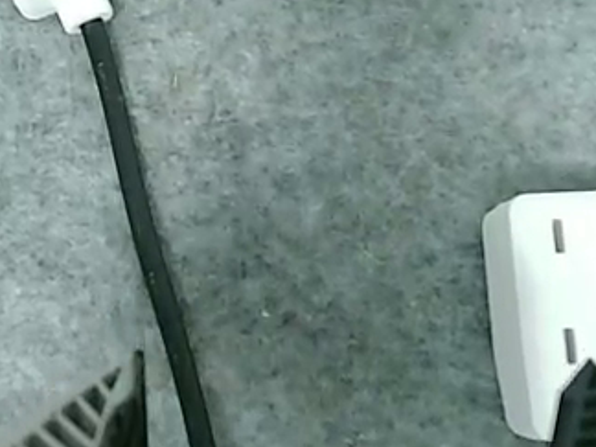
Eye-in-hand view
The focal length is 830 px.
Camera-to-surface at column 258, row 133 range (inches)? Around 7.3 inches.
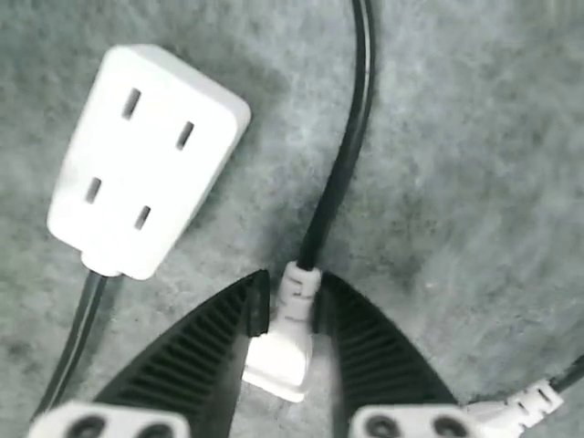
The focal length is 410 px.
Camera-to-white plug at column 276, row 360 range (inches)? Around 4.9 inches.
